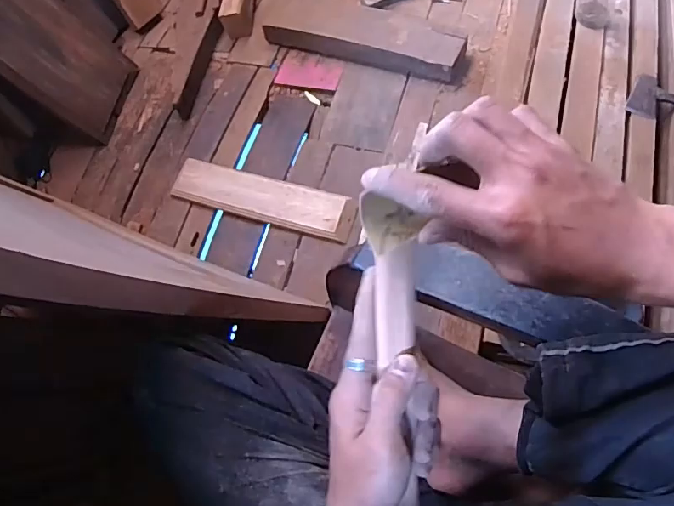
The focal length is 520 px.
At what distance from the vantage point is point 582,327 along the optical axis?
1.301 ft

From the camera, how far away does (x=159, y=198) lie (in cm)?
127.9

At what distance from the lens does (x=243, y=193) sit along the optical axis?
1.182 m

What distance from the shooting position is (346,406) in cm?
33.7

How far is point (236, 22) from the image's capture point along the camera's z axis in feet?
4.530

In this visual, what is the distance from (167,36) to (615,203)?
1.524 m

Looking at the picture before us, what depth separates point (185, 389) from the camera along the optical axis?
0.518 meters

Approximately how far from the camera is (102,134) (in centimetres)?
136.7

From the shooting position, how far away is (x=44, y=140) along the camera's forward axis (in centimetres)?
136.8

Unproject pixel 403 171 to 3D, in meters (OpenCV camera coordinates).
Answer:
(0.037, -0.045, 0.288)

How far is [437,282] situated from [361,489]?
198 mm

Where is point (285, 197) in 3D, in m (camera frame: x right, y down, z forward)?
(-0.117, -0.119, 1.161)

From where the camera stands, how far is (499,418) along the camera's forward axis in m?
0.454

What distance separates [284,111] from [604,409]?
1139 mm

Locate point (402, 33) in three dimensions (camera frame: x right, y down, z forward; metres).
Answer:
(0.145, -0.554, 1.246)
